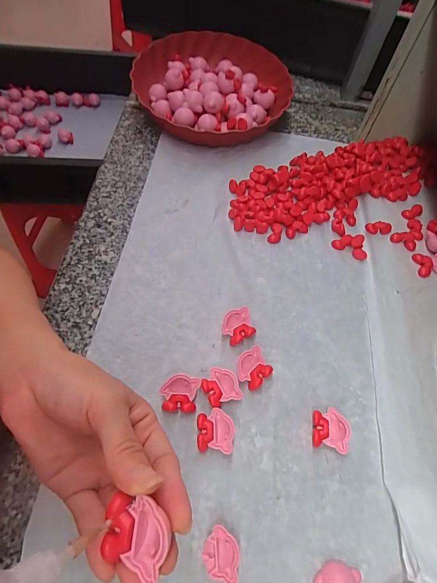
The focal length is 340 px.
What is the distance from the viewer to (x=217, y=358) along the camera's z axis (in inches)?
14.24

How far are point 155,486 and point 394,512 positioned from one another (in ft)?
0.79

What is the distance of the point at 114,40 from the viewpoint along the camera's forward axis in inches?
70.74

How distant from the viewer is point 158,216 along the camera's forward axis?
0.44 metres

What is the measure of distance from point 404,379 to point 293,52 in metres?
0.70

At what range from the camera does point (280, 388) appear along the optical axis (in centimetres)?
35.1

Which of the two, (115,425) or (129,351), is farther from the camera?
(129,351)

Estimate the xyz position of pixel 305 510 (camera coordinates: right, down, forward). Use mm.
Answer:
(76, 189, 305)

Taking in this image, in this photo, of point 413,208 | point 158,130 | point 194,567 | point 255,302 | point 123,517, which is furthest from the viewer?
point 158,130

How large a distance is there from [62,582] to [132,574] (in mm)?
150

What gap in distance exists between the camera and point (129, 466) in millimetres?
183

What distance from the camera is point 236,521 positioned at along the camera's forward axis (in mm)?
298

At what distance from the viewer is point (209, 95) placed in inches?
18.13

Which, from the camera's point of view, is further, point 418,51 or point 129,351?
point 418,51

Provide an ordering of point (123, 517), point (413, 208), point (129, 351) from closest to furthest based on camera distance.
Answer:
point (123, 517) → point (129, 351) → point (413, 208)

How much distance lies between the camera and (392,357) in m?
0.37

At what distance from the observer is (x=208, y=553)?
0.903 ft

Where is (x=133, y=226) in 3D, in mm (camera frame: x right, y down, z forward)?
(-107, -83, 430)

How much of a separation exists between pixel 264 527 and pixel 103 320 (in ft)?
0.80

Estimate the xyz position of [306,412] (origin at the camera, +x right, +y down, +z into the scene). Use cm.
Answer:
(8.7, 11.9, 34.3)

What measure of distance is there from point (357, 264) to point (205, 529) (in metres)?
0.33

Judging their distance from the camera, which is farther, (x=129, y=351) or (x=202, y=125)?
(x=202, y=125)

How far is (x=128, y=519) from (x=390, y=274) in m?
0.37
